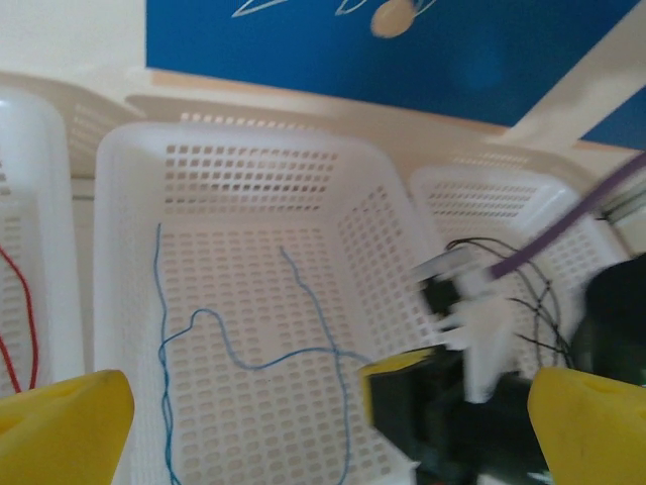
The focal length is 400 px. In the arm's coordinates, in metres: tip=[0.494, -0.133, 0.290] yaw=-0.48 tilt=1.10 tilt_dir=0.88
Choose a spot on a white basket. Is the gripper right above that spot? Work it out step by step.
White basket: at (30, 199)
Going straight down, the gripper lands at: (201, 478)
Gap right in the image ≈ -0.176 m
Gap up in the image ≈ 0.195 m
Image right, in the arm's axes = (cos(yaw), sin(yaw)) = (cos(-0.48), sin(-0.48)) = (0.887, -0.462)
Image up, in the arm's axes = (-sin(yaw), cos(yaw)) = (0.462, 0.887)
Move = gap right × image right + gap up × image up = -0.176 × (0.887, -0.462) + 0.195 × (0.462, 0.887) = (-0.066, 0.254) m
New position = tip + move = (0.494, -0.133) + (-0.066, 0.254) = (0.428, 0.121) m
Length of the move = √((-0.066)² + 0.254²) = 0.262 m
Lined up (within 0.02 m)? 0.262 ≥ 0.02, so no
